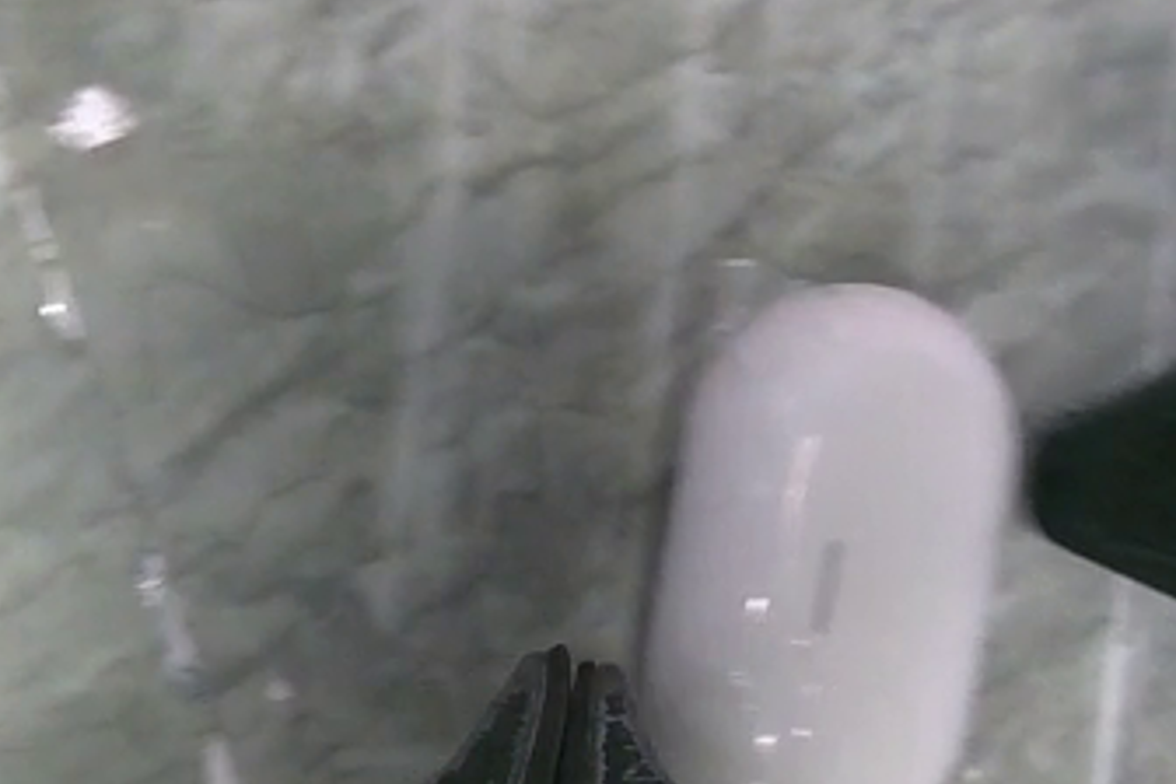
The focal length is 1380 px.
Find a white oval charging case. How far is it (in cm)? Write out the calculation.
Position in the image: (841, 474)
Edges: (662, 547), (990, 601)
Span in pixels = sqrt((990 - 662)**2 + (601 - 547)**2) = 332 px
Physical span ~ 3.8 cm
Distance from the camera = focal length * physical span / span in pixels = 1380 * 3.8 / 332 = 15.8 cm
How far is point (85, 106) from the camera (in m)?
0.134
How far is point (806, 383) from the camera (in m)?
0.147
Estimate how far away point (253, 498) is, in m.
0.145
